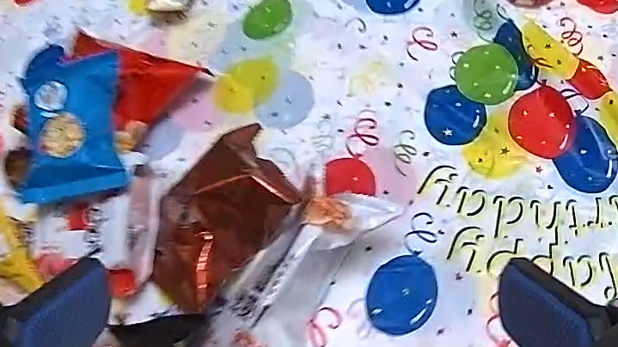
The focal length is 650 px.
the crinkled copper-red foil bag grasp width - 5.6 cm.
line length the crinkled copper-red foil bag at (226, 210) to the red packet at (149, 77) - 11.9 cm.
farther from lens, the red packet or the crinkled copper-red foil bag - The red packet.
